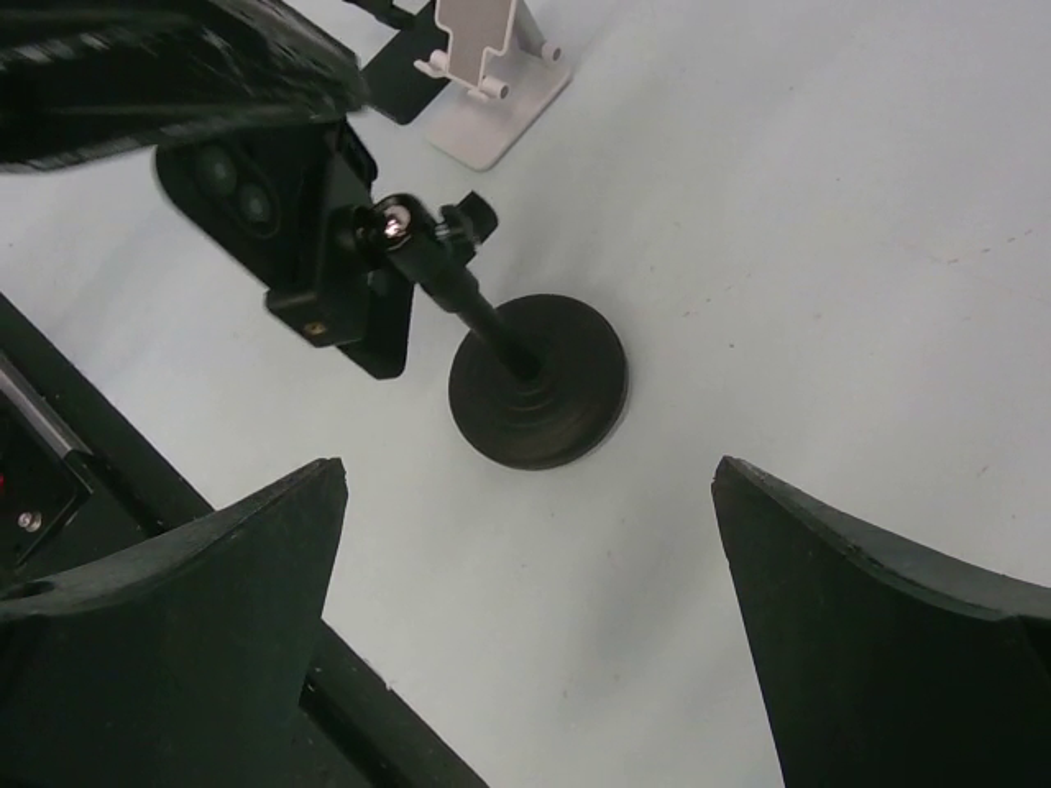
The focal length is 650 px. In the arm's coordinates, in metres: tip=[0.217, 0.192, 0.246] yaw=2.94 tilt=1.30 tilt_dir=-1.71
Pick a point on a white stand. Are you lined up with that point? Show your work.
White stand: at (472, 123)
Where the gripper would land if lowered straight down: (621, 586)
Gap right in the image ≈ -0.090 m
Gap up in the image ≈ 0.338 m
Image right, in the arm's axes = (cos(yaw), sin(yaw)) = (cos(2.94), sin(2.94)) = (-0.980, 0.200)
Image up, in the arm's axes = (-sin(yaw), cos(yaw)) = (-0.200, -0.980)
Move = gap right × image right + gap up × image up = -0.090 × (-0.980, 0.200) + 0.338 × (-0.200, -0.980) = (0.021, -0.349) m
Target = tip + move = (0.217, 0.192) + (0.021, -0.349) = (0.238, -0.157) m
Length of the move = √(0.021² + (-0.349)²) = 0.350 m
Lined up (within 0.02 m)? 0.350 ≥ 0.02, so no
